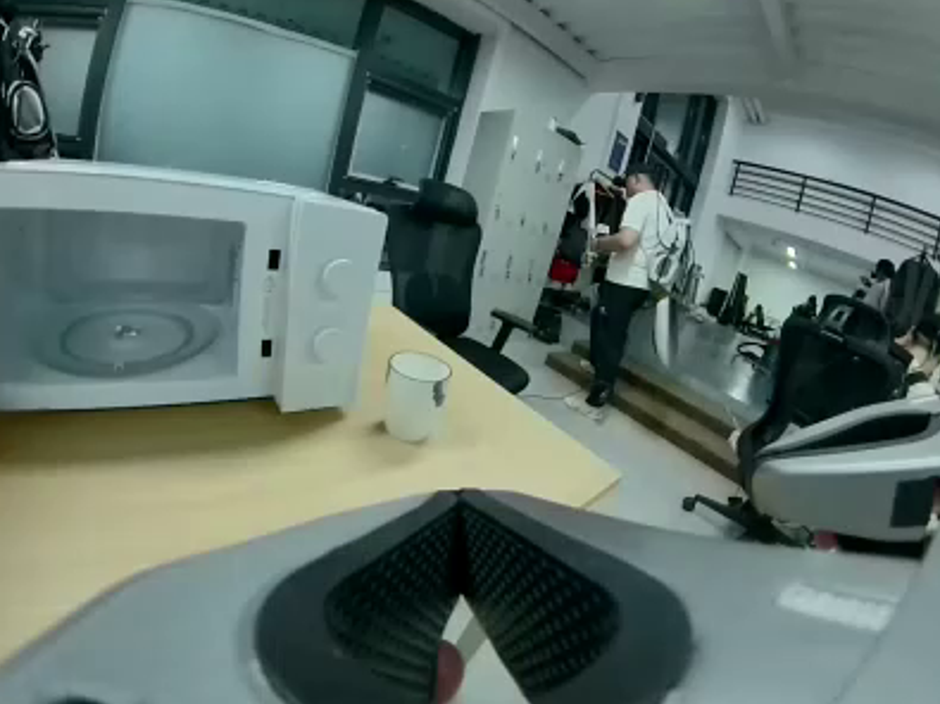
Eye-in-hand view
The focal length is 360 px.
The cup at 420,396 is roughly 7.3 centimetres across.
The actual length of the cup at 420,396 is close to 10.9 centimetres.
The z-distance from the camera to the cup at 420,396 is 39.2 centimetres.
